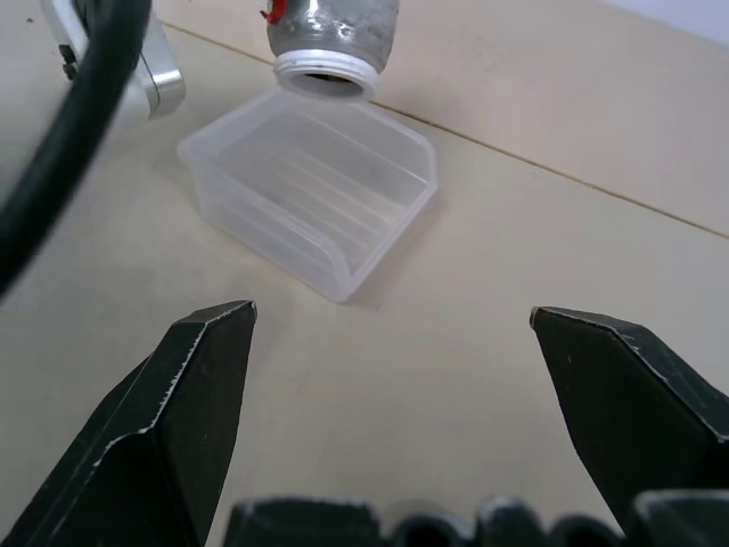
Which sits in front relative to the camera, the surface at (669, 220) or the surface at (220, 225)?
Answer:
The surface at (220, 225)
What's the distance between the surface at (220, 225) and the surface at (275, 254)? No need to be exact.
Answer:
Approx. 33 mm
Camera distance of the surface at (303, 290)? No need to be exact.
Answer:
Approx. 220 mm
